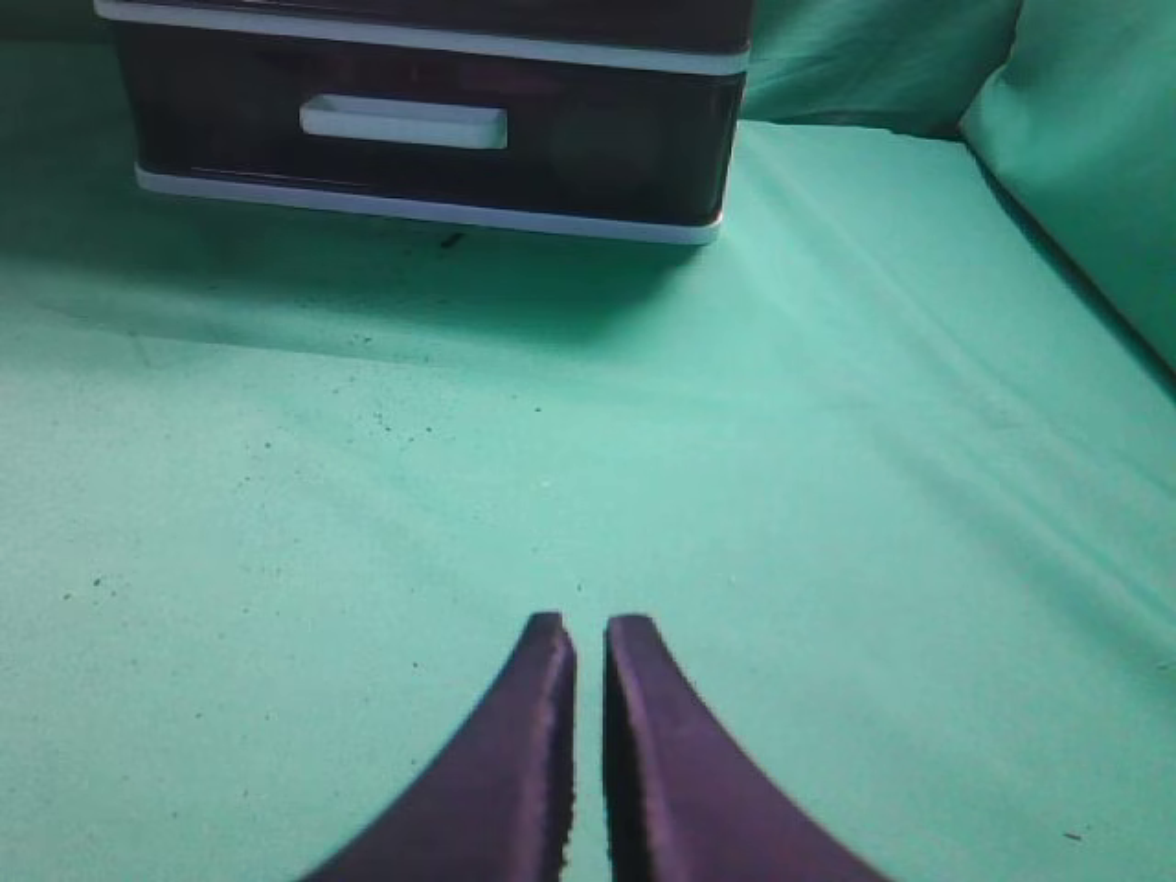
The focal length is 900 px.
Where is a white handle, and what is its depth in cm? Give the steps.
Position in the image: (327, 114)
Opposite edges: (302, 113), (505, 130)
Size in the image = sqrt((505 - 302)^2 + (130 - 113)^2) = 204 px
Physical size ≈ 10.1 cm
Distance = focal length * physical size / size in the image = 900 * 10.1 / 204 = 44.6 cm
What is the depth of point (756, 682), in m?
0.280
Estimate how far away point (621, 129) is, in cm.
46.6
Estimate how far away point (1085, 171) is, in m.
0.491
